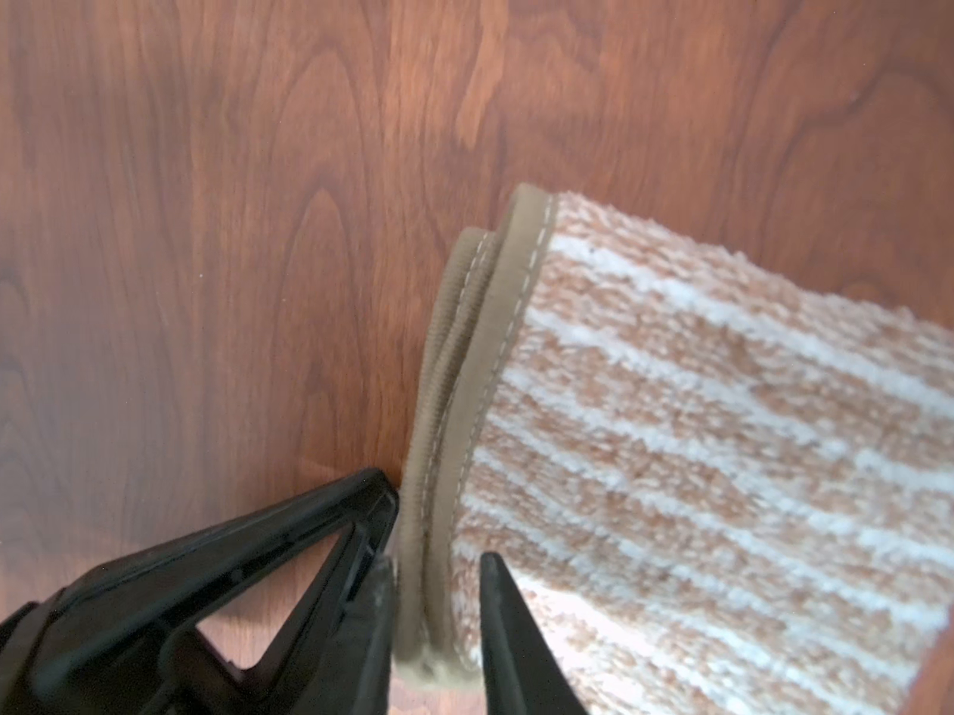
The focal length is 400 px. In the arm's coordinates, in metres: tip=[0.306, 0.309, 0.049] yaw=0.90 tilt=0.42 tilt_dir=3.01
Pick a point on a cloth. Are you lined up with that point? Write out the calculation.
Cloth: pixel (725, 453)
Spot straight below the gripper: (463, 535)
Offset right in the image ≈ 0.064 m
Offset up in the image ≈ 0.028 m
Image right, in the arm's axes = (cos(yaw), sin(yaw)) = (cos(0.90), sin(0.90)) = (0.622, 0.783)
Image up, in the arm's axes = (-sin(yaw), cos(yaw)) = (-0.783, 0.622)
Move = offset right × image right + offset up × image up = 0.064 × (0.622, 0.783) + 0.028 × (-0.783, 0.622) = (0.018, 0.068) m
Target = tip + move = (0.306, 0.309) + (0.018, 0.068) = (0.324, 0.377) m
Length of the move = √(0.018² + 0.068²) = 0.070 m
Lined up (within 0.02 m)? 0.070 ≥ 0.02, so no
